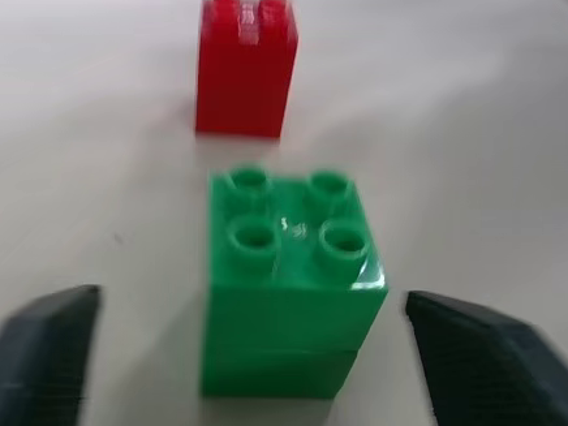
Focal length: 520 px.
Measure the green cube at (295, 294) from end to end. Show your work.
Physical size ≈ 4.7 cm
Edge pixels: (291, 394), (300, 178)
Size in pixels = √((300 − 291)² + (394 − 178)²) = 216 px
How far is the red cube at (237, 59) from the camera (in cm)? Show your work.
Physical size ≈ 3.2 cm
Edge pixels: (198, 57), (292, 64)
Size in pixels = √((292 − 198)² + (64 − 57)²) = 94 px
Distance = focal length × physical size ÷ size in pixels = 520 × 3.2 ÷ 94 = 17.7 cm
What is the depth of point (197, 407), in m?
0.11
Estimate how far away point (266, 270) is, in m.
0.09
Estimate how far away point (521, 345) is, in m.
0.07
